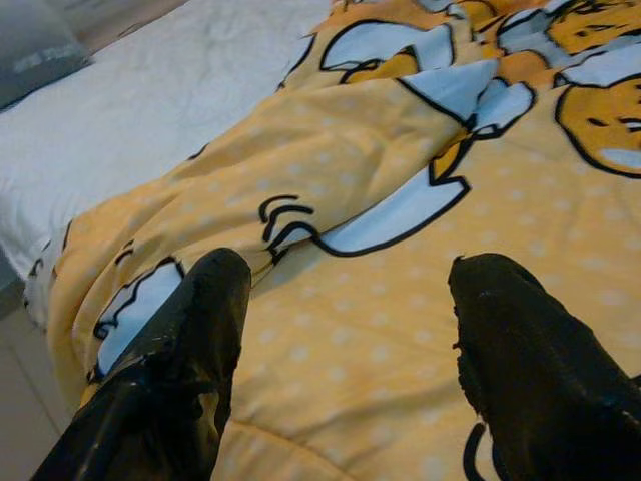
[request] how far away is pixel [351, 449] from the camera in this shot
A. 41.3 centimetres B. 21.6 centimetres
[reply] B
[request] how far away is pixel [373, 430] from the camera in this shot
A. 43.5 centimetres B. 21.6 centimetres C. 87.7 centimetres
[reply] B
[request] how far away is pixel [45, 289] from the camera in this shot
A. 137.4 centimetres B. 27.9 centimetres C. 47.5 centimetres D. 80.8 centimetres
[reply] C
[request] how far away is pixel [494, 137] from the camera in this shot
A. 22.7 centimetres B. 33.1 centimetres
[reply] B
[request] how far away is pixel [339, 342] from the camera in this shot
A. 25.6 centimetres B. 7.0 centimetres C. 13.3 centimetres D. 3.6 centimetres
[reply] A
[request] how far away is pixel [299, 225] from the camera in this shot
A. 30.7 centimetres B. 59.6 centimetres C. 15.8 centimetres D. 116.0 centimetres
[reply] A
